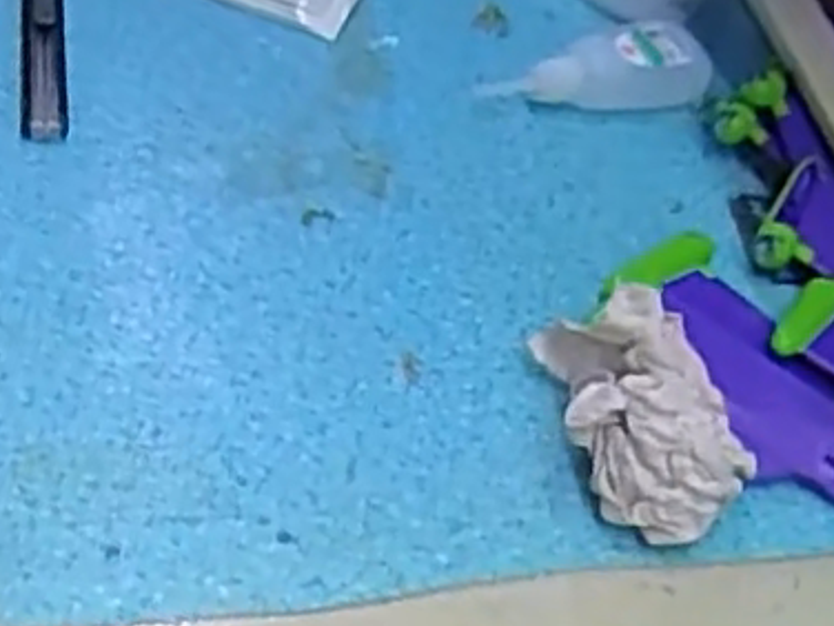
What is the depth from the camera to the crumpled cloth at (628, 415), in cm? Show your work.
Edges: (586, 318), (700, 539)
Real size across the view ≈ 6.7 cm
Apparent size = √((700 - 586)² + (539 - 318)²) = 249 px
Focal length ≈ 1280 px
Depth = focal length × real size / apparent size = 1280 × 6.7 / 249 = 34.4 cm
